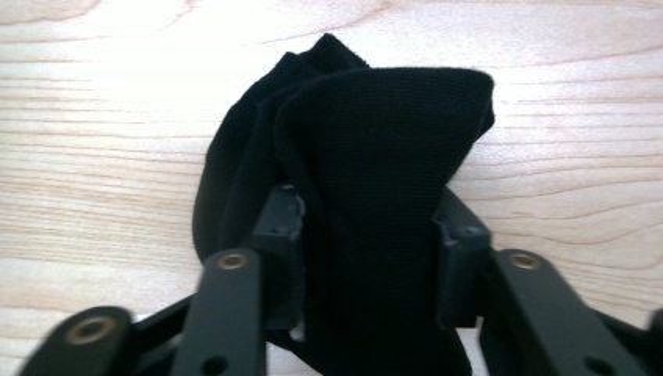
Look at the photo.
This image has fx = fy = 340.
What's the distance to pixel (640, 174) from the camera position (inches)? About 4.4 in from the camera.
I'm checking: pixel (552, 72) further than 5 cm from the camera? yes
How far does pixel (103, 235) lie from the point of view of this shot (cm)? Its depth is about 12.2 cm.
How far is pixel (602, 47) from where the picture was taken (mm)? It's roughly 108 mm from the lens.
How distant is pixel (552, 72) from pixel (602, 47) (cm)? Roughly 1.7 cm.
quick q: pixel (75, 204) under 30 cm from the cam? yes
